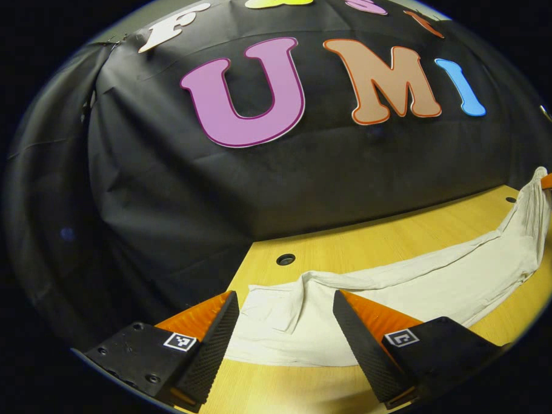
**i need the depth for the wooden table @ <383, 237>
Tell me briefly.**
From the viewpoint of this photo, the wooden table @ <383, 237> is 18.8 in away.

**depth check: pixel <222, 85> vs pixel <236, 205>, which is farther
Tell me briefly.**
In this photo, of pixel <222, 85> and pixel <236, 205>, the more distant one is pixel <236, 205>.

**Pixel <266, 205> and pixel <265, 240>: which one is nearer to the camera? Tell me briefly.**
Depth-wise, of pixel <266, 205> and pixel <265, 240>, the nearer is pixel <266, 205>.

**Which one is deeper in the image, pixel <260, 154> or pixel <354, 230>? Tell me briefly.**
Seen from the camera, of pixel <354, 230> and pixel <260, 154> the further one is pixel <354, 230>.

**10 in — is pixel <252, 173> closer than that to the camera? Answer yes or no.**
no

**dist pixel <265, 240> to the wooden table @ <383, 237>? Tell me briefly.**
The real-world distance between pixel <265, 240> and the wooden table @ <383, 237> is approximately 15.2 in.

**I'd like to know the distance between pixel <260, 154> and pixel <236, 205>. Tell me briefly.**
Measured in 3D, the distance from pixel <260, 154> to pixel <236, 205> is 7.3 in.

